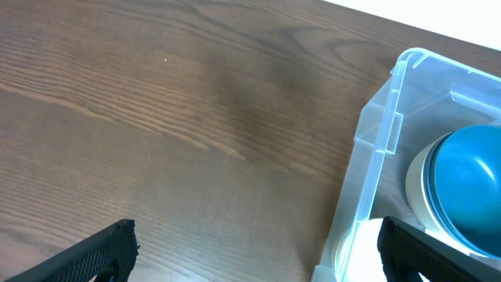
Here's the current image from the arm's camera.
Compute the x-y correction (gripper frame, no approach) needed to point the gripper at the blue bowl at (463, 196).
0.313 metres to the right, 0.164 metres down
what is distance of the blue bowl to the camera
0.371 metres
